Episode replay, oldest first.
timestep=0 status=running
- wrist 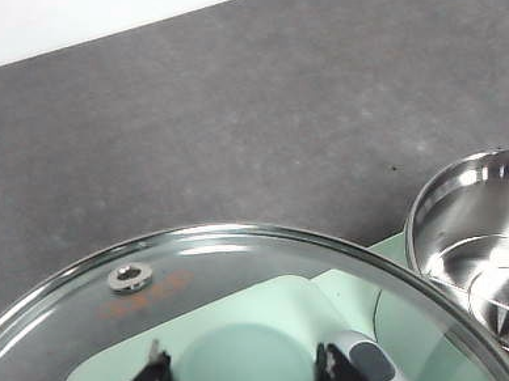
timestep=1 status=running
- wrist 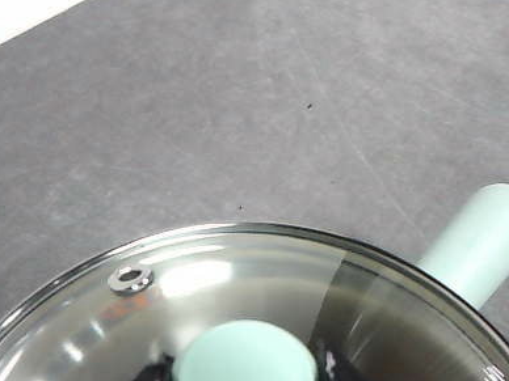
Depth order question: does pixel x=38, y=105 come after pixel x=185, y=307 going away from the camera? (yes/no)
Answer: Yes
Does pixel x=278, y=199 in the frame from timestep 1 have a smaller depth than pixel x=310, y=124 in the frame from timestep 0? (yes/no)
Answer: Yes
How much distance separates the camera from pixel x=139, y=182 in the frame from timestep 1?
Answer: 16.7 inches
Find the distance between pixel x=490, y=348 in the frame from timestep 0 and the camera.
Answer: 6.2 inches
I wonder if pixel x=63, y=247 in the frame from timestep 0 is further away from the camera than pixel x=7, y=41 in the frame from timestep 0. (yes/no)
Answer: No
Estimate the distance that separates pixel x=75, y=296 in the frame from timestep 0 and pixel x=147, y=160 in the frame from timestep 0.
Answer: 14.2 inches
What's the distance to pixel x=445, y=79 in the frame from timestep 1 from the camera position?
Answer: 19.7 inches
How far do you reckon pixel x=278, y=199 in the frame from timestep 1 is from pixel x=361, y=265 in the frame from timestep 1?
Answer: 9.2 inches
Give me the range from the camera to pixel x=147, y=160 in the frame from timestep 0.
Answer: 20.5 inches
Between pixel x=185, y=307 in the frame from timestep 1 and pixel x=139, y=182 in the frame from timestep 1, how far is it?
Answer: 10.3 inches
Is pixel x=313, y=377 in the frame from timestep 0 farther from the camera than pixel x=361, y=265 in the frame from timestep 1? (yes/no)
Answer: No
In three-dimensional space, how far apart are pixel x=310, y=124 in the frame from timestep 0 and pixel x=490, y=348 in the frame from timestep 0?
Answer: 16.2 inches
